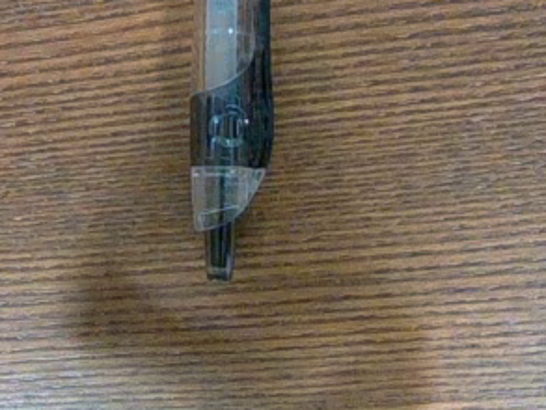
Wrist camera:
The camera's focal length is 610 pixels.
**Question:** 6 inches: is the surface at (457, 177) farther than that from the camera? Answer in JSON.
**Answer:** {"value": false}

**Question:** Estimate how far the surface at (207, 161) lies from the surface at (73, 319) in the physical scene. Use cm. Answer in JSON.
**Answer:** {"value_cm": 4.3}

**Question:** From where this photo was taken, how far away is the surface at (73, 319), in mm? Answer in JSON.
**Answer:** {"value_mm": 117}

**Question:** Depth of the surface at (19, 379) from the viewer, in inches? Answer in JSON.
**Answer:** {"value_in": 4.6}

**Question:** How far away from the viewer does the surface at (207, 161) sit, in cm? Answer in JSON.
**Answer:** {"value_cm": 10.6}

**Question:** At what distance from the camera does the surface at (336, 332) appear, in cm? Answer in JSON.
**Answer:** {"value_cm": 11.4}

